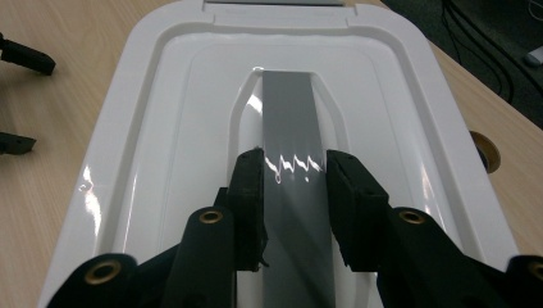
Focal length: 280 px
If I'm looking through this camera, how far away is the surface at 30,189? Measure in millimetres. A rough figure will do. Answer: About 243 millimeters from the camera.
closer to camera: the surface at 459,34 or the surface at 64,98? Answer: I'd say the surface at 64,98.
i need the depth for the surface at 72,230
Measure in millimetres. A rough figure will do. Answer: Roughly 86 millimeters.
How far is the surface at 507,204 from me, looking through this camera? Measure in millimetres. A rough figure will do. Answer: Roughly 259 millimeters from the viewpoint.
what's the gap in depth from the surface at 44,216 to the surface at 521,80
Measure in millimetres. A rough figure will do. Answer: It's 928 millimeters deeper.
